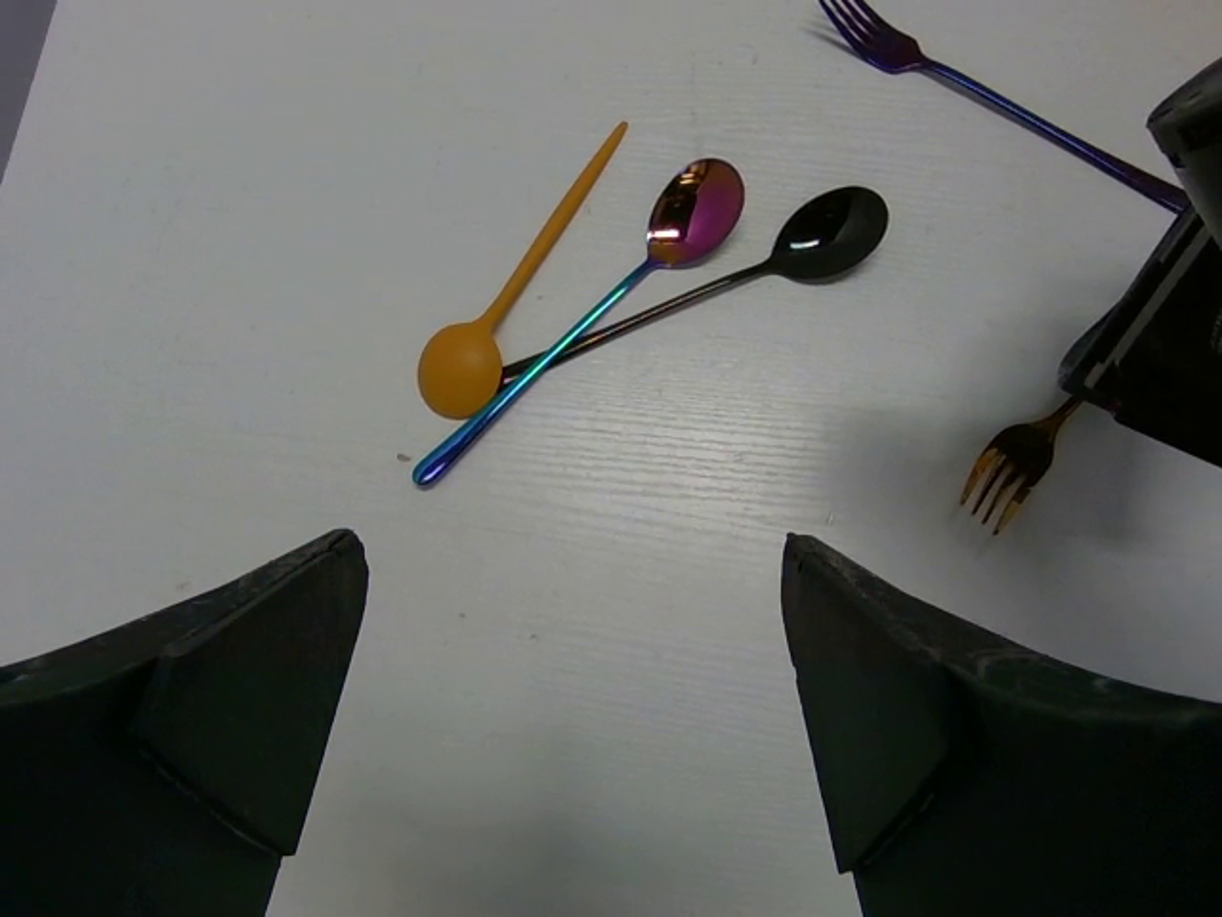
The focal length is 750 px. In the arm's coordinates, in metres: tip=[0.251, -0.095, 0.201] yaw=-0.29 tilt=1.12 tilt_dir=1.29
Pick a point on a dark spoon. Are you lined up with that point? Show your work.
Dark spoon: pixel (831, 234)
Going straight down, the gripper lands at: (597, 604)
Error right in the picture ≈ 0.107 m
Error up in the picture ≈ 0.165 m
Picture right, in the arm's axes = (cos(yaw), sin(yaw)) = (cos(-0.29), sin(-0.29)) = (0.958, -0.286)
Picture up, in the arm's axes = (-sin(yaw), cos(yaw)) = (0.286, 0.958)
Move = error right * picture right + error up * picture up = 0.107 * (0.958, -0.286) + 0.165 * (0.286, 0.958) = (0.150, 0.127) m
New position = tip + move = (0.251, -0.095) + (0.150, 0.127) = (0.401, 0.032) m
Distance to move = sqrt(0.150^2 + 0.127^2) = 0.197 m
Lined up (within 0.02 m)? 0.197 >= 0.02, so no
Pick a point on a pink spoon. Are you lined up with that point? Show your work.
Pink spoon: pixel (692, 211)
Going straight down, the gripper lands at: (597, 604)
Error right in the picture ≈ 0.045 m
Error up in the picture ≈ 0.177 m
Picture right, in the arm's axes = (cos(yaw), sin(yaw)) = (cos(-0.29), sin(-0.29)) = (0.958, -0.286)
Picture up, in the arm's axes = (-sin(yaw), cos(yaw)) = (0.286, 0.958)
Move = error right * picture right + error up * picture up = 0.045 * (0.958, -0.286) + 0.177 * (0.286, 0.958) = (0.094, 0.157) m
New position = tip + move = (0.251, -0.095) + (0.094, 0.157) = (0.345, 0.062) m
Distance to move = sqrt(0.094^2 + 0.157^2) = 0.183 m
Lined up (within 0.02 m)? 0.183 >= 0.02, so no
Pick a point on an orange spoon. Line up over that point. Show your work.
Orange spoon: pixel (495, 314)
Going straight down, the gripper lands at: (597, 604)
Error right in the picture ≈ -0.049 m
Error up in the picture ≈ 0.137 m
Picture right, in the arm's axes = (cos(yaw), sin(yaw)) = (cos(-0.29), sin(-0.29)) = (0.958, -0.286)
Picture up, in the arm's axes = (-sin(yaw), cos(yaw)) = (0.286, 0.958)
Move = error right * picture right + error up * picture up = -0.049 * (0.958, -0.286) + 0.137 * (0.286, 0.958) = (-0.008, 0.145) m
New position = tip + move = (0.251, -0.095) + (-0.008, 0.145) = (0.243, 0.050) m
Distance to move = sqrt((-0.008)^2 + 0.145^2) = 0.145 m
Lined up already (within 0.02 m)? 0.145 >= 0.02, so no
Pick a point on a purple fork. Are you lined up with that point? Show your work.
Purple fork: pixel (917, 54)
Going straight down, the gripper lands at: (597, 604)
Error right in the picture ≈ 0.164 m
Error up in the picture ≈ 0.273 m
Picture right, in the arm's axes = (cos(yaw), sin(yaw)) = (cos(-0.29), sin(-0.29)) = (0.958, -0.286)
Picture up, in the arm's axes = (-sin(yaw), cos(yaw)) = (0.286, 0.958)
Move = error right * picture right + error up * picture up = 0.164 * (0.958, -0.286) + 0.273 * (0.286, 0.958) = (0.235, 0.215) m
New position = tip + move = (0.251, -0.095) + (0.235, 0.215) = (0.486, 0.120) m
Distance to move = sqrt(0.235^2 + 0.215^2) = 0.319 m
Lined up (within 0.02 m)? 0.319 >= 0.02, so no
